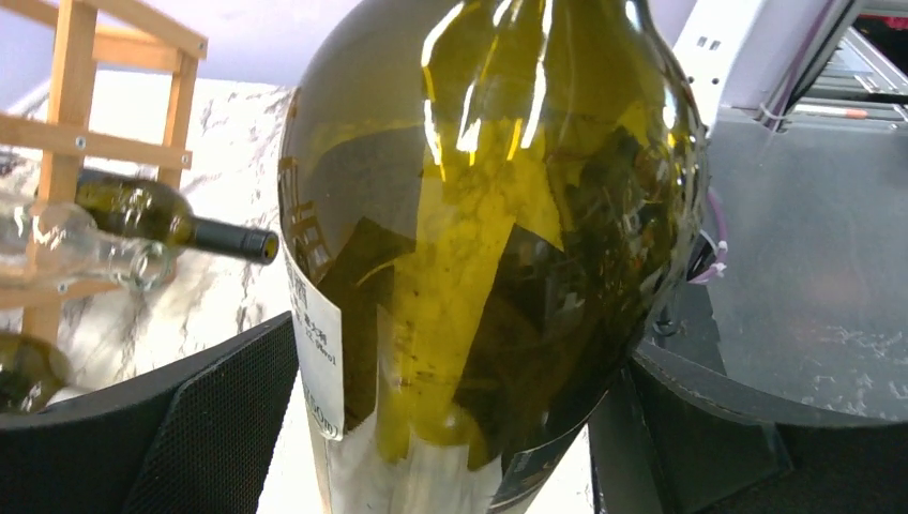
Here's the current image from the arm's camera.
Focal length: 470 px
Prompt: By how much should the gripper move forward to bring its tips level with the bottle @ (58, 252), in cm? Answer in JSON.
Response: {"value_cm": 10.1}

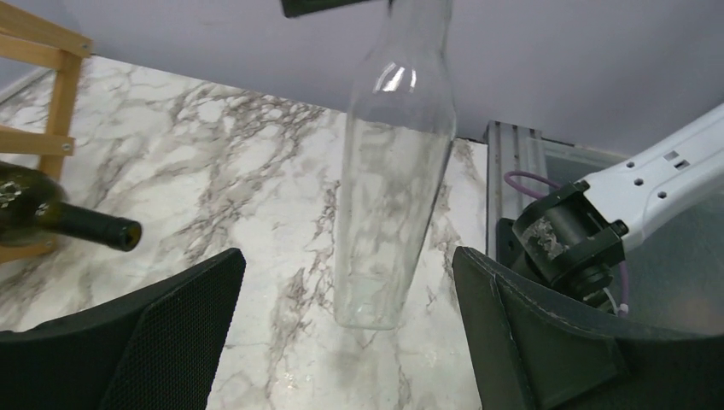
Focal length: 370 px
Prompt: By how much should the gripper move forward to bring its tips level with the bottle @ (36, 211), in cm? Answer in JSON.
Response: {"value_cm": 12.6}

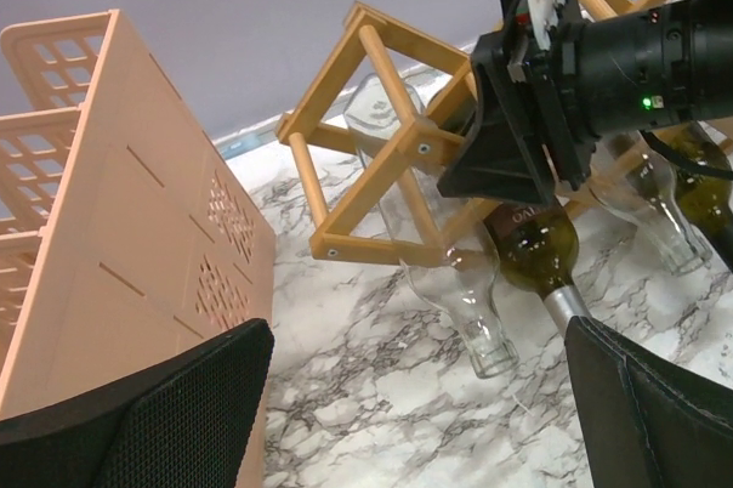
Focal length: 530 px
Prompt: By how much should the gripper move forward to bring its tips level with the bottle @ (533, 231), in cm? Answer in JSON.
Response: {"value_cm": 20.0}

